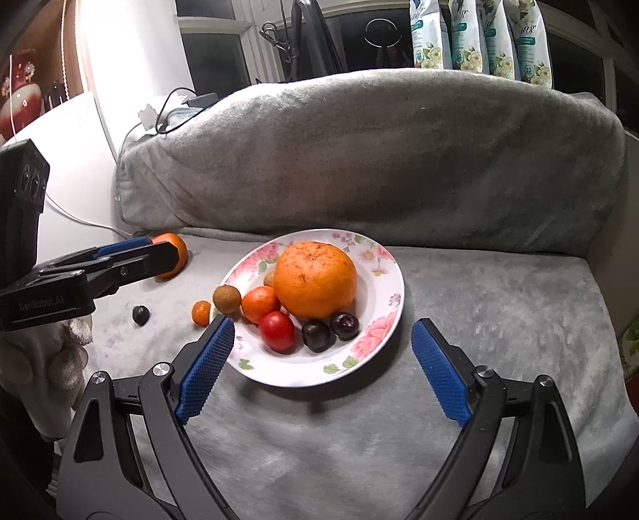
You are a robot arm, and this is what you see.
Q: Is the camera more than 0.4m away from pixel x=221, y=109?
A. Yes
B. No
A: B
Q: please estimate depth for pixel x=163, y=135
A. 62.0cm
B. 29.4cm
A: B
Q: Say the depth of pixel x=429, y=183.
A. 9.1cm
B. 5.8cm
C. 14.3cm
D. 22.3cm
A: D
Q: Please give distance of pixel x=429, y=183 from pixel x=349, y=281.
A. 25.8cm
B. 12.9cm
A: B
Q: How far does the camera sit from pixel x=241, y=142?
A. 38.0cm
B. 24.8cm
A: B
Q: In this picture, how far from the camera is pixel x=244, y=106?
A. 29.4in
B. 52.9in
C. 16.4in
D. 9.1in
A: D
